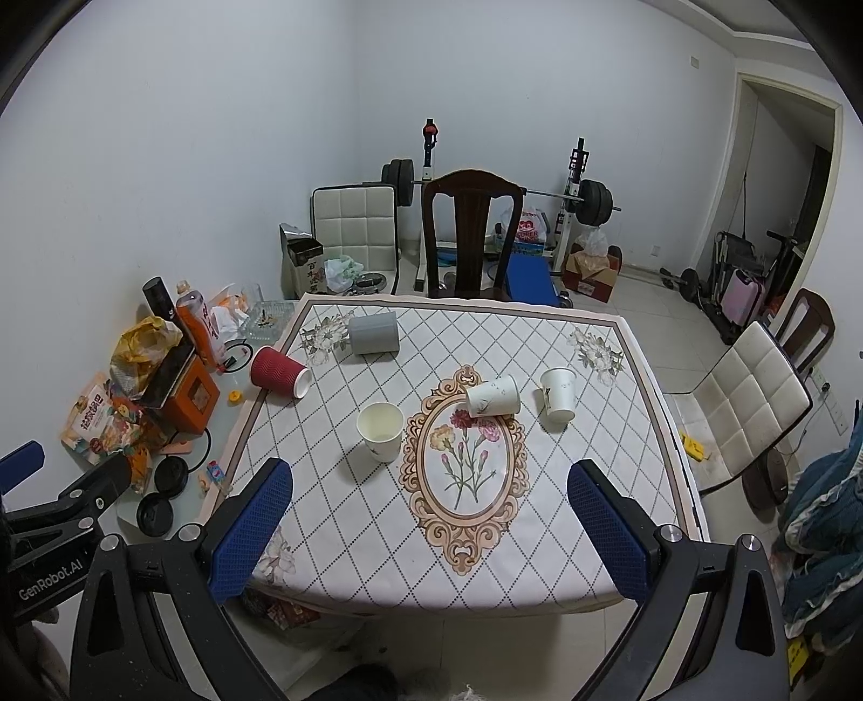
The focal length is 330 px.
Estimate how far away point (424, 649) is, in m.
0.81
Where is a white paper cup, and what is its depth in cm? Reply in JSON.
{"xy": [492, 397], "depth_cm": 58.1}
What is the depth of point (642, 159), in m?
1.84
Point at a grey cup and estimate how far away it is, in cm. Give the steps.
Location: (374, 335)
Endpoints: (349, 335), (398, 332)
Size in pixels = sqrt((398 - 349)^2 + (335 - 332)^2) = 49 px
Real size: about 10.3 cm
Distance from the camera = focal length * real size / size in pixels = 330 * 10.3 / 49 = 69.4 cm
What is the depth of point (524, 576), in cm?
41.0
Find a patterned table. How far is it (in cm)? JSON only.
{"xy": [486, 540], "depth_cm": 45.6}
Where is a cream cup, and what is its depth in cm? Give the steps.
Location: (381, 430)
Endpoints: (370, 404), (397, 455)
Size in pixels = sqrt((397 - 370)^2 + (455 - 404)^2) = 58 px
Real size: about 9.2 cm
Distance from the camera = focal length * real size / size in pixels = 330 * 9.2 / 58 = 52.3 cm
